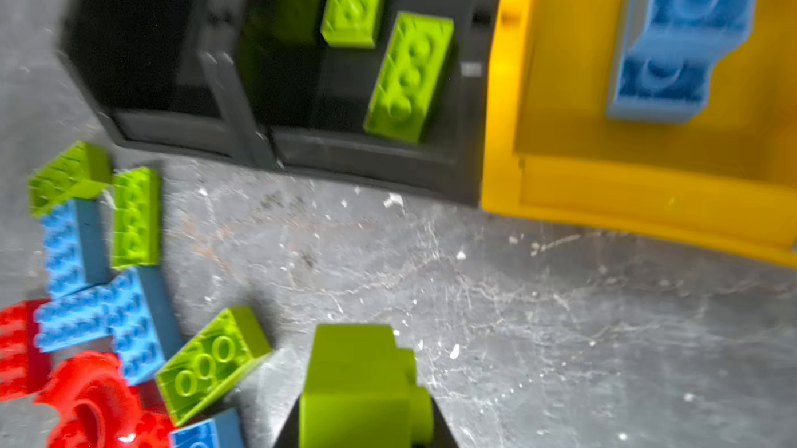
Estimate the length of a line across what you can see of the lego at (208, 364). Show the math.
Real size ≈ 7.0 cm
Edges: (165, 404), (257, 322)
Size in the image = √((257 - 165)² + (404 - 322)²) = 123 px
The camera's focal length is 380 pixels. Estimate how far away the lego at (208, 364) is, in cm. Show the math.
Depth = focal length × real size / size in the image = 380 × 7.0 / 123 = 21.6 cm
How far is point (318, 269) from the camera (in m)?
0.228
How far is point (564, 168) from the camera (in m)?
0.145
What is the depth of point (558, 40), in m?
0.189
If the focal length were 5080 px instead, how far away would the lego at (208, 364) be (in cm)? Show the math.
Depth = focal length × real size / size in the image = 5080 × 7.0 / 123 = 289.1 cm
